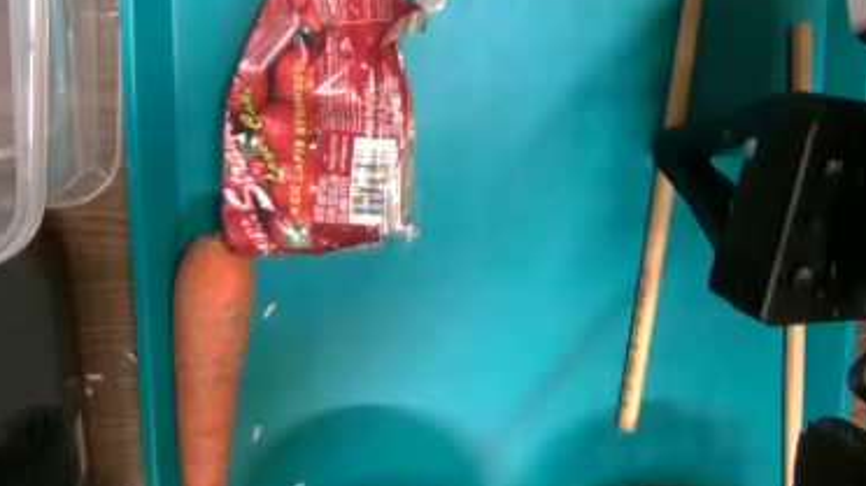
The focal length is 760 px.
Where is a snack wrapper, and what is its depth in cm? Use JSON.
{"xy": [320, 122], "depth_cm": 28.1}
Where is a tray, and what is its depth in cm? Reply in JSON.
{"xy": [431, 375], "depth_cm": 32.3}
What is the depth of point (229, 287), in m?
0.279
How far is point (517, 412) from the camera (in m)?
0.331
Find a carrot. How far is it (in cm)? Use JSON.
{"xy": [215, 273], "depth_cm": 27.8}
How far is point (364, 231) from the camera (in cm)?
28.8
